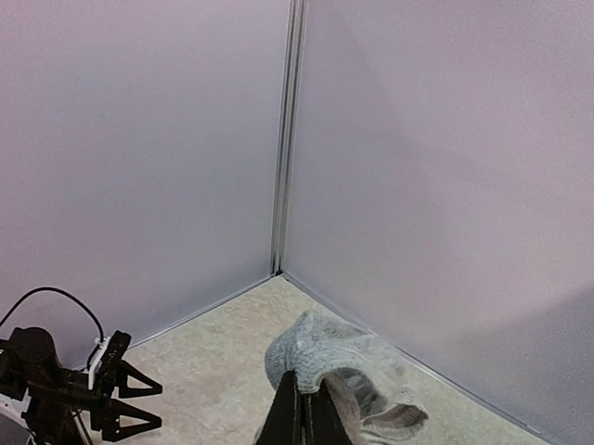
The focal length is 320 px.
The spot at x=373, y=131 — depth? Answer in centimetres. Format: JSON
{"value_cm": 66.0}

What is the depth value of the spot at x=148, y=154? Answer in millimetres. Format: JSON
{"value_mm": 596}

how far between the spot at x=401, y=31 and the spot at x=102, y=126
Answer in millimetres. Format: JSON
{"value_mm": 614}

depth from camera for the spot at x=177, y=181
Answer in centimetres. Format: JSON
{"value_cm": 67.3}

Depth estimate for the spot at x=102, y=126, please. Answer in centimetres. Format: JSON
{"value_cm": 50.1}

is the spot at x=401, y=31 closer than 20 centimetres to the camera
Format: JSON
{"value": false}

